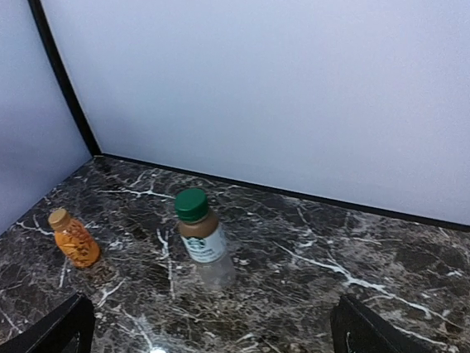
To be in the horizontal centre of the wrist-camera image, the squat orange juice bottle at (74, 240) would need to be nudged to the right.
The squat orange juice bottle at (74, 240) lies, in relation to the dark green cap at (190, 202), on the left side of it in the image.
